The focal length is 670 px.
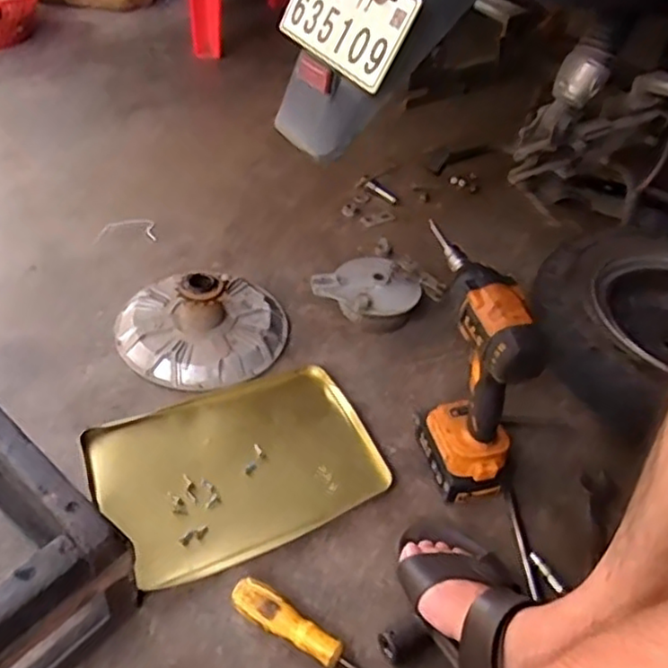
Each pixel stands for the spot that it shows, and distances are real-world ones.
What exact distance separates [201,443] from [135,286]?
12.47 inches

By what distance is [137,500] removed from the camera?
0.709m

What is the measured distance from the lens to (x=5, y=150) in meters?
1.268

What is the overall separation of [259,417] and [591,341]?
418 mm

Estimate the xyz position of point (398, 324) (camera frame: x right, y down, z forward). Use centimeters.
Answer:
(9.2, -1.4, 96.0)

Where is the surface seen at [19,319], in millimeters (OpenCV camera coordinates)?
(-423, -20, 900)

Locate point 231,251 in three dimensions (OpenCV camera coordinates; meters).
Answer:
(-0.164, -0.131, 1.065)

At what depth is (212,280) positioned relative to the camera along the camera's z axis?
0.879 m

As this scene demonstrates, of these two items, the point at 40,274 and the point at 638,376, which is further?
the point at 40,274

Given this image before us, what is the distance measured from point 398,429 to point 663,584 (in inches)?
16.08

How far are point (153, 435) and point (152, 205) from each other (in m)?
0.504

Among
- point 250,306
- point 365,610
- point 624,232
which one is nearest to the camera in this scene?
point 365,610

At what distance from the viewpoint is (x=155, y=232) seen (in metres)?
1.070

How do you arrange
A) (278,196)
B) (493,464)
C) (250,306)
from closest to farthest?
(493,464) → (250,306) → (278,196)

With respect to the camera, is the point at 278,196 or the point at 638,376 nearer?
the point at 638,376

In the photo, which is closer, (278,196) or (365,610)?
(365,610)

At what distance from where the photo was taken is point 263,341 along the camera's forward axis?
0.883 metres

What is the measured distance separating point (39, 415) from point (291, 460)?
0.952 feet

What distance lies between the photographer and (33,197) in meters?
1.146

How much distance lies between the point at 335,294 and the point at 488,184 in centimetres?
57.3

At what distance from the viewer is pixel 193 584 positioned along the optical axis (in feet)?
2.130

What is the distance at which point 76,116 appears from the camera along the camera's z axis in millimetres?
1387

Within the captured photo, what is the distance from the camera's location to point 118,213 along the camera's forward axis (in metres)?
1.112
